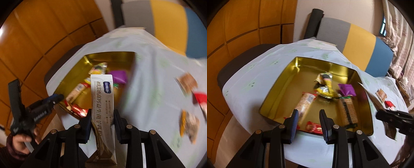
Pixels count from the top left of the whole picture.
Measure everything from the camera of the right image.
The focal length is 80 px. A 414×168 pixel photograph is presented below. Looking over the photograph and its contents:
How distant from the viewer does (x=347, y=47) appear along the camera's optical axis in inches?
31.21

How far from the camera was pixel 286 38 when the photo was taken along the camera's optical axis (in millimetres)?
1052

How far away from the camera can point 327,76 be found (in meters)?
0.262

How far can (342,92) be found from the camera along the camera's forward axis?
0.270 metres

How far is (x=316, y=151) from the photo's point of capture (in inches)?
5.54

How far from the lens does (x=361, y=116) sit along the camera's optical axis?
20.3 cm

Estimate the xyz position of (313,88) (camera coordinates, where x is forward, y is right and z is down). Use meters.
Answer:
(0.269, 0.016, -0.007)

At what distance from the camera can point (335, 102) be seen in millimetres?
237

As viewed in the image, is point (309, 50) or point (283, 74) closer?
point (283, 74)

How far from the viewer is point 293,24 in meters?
0.996

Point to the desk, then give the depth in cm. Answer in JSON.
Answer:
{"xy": [259, 72], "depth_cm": 29.5}

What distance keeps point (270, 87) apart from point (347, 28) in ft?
3.418

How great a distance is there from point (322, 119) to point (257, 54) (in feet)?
1.804

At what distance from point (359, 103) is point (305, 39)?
0.786m

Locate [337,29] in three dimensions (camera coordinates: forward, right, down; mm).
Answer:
(715, 357, -747)

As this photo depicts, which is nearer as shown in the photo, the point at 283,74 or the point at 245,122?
the point at 245,122

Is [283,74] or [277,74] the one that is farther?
[277,74]

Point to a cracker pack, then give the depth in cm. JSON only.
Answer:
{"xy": [348, 109], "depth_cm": 20.3}

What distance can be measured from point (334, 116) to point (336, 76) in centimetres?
19.2
